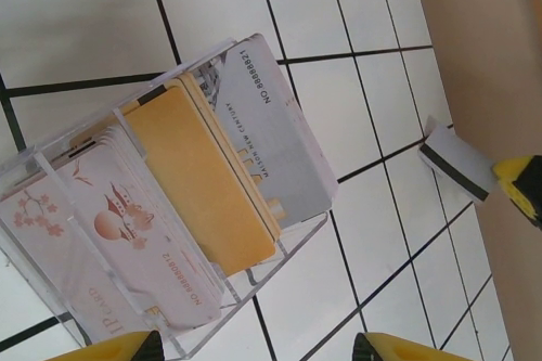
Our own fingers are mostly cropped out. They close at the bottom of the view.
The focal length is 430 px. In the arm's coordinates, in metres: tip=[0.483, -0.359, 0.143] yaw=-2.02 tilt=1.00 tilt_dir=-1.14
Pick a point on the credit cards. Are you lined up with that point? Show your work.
Credit cards: pixel (201, 177)
Going straight down, the gripper lands at: (47, 328)
Offset right in the picture ≈ 0.035 m
Offset up in the picture ≈ 0.063 m
Picture right, in the arm's axes = (cos(yaw), sin(yaw)) = (cos(-2.02), sin(-2.02)) = (-0.434, -0.901)
Picture up, in the arm's axes = (-sin(yaw), cos(yaw)) = (0.901, -0.434)
Move = offset right × picture right + offset up × picture up = 0.035 × (-0.434, -0.901) + 0.063 × (0.901, -0.434) = (0.042, -0.059) m
New position = tip + move = (0.483, -0.359) + (0.042, -0.059) = (0.525, -0.418) m
Distance to move = √(0.042² + (-0.059)²) = 0.072 m
Lined up (within 0.02 m)? 0.072 ≥ 0.02, so no
